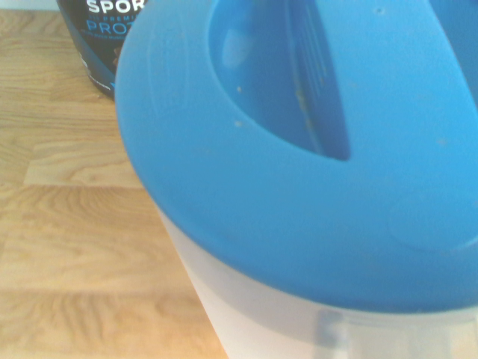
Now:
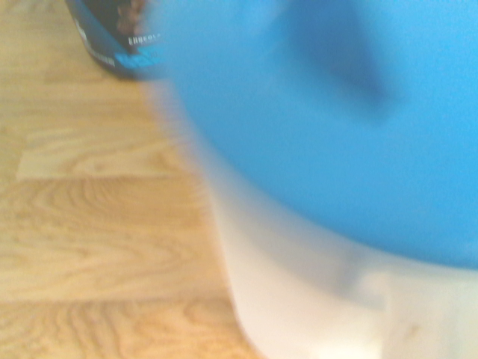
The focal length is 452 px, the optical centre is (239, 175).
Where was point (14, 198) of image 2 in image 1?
[21, 202]
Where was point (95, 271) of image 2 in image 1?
[85, 268]
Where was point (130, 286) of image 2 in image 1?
[113, 282]
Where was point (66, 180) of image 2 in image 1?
[65, 188]
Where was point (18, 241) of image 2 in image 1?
[23, 238]
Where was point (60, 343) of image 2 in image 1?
[54, 325]
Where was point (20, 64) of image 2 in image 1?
[29, 81]
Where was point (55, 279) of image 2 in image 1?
[53, 272]
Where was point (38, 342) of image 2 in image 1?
[37, 323]
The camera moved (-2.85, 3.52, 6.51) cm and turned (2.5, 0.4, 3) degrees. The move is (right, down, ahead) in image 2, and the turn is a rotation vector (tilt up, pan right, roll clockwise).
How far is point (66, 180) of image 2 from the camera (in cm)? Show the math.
In image 1: (65, 188)
Lens distortion: small
Corrected for the turn = (65, 188) rotated by (-2.5, -0.4, -3) degrees = (62, 217)
Disparity in y = 217 − 180 = 37 px
Pixels from centre = 217 − 175 = 42 px
Depth = (focal length × move down − pixels from centre × move ahead) / disparity = (452 × 3.52 − 42 × 6.51) / 37 = (1591.04 − 273.42) / 37 = 1317.62 / 37 = 35.6 cm
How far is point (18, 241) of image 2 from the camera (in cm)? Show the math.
In image 1: (23, 238)
Lens distortion: small
Corrected for the turn = (23, 238) rotated by (-2.5, -0.4, -3) degrees = (22, 270)
Disparity in y = 270 − 241 = 29 px
Pixels from centre = 270 − 175 = 95 px
Depth = (focal length × move down − pixels from centre × move ahead) / disparity = (452 × 3.52 − 95 × 6.51) / 29 = (1591.04 − 618.45) / 29 = 972.59 / 29 = 33.5 cm
